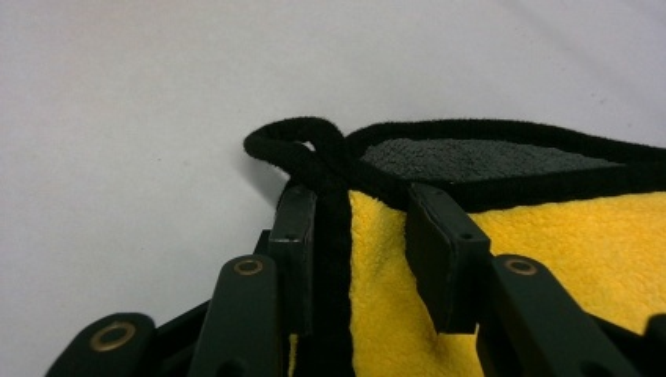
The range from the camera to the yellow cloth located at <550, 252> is 102 mm.
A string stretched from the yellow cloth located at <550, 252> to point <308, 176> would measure 76 mm.
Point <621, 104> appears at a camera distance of 156 mm.
